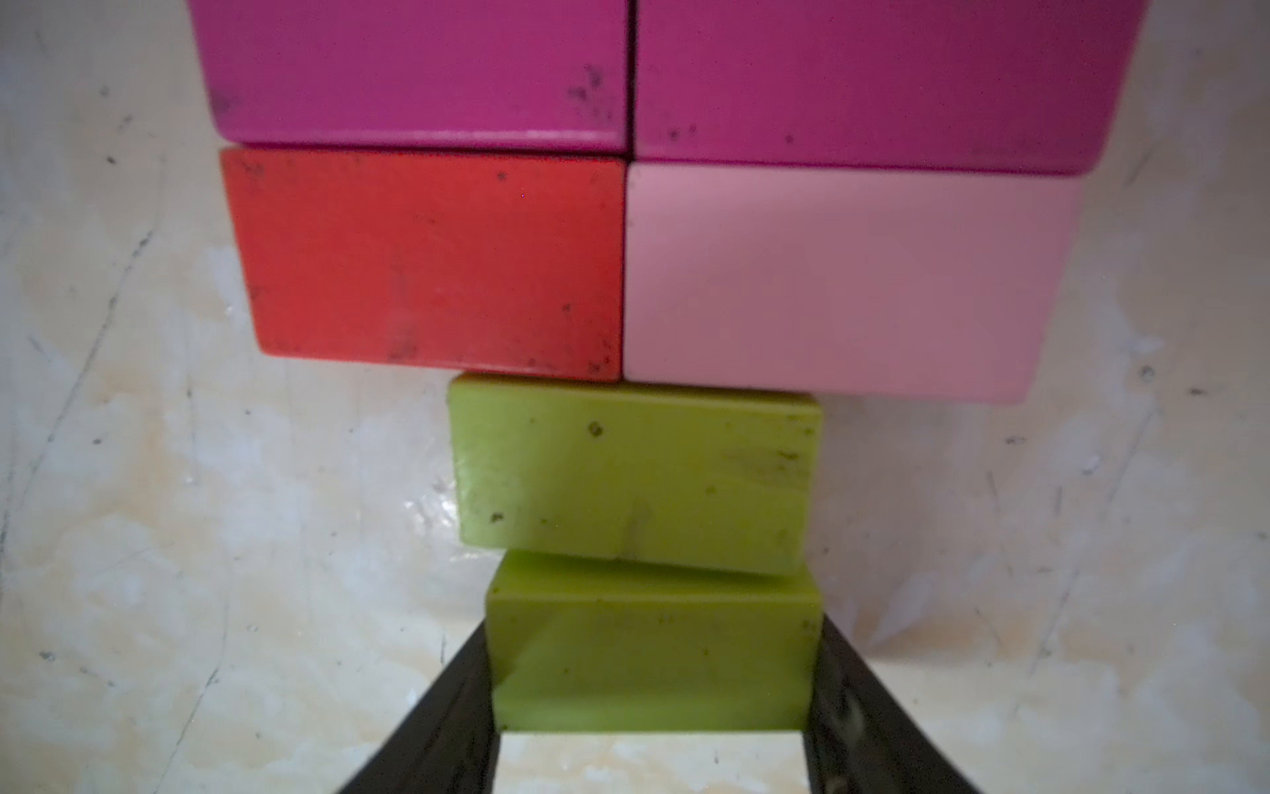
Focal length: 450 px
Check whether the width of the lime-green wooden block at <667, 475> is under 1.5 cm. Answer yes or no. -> no
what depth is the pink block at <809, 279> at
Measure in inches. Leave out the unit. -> 2.5
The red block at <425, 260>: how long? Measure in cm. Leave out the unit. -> 6.0
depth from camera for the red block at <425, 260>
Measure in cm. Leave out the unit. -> 6.7
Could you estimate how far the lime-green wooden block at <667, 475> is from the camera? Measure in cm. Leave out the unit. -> 7.3
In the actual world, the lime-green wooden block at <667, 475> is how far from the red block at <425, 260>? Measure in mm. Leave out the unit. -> 49
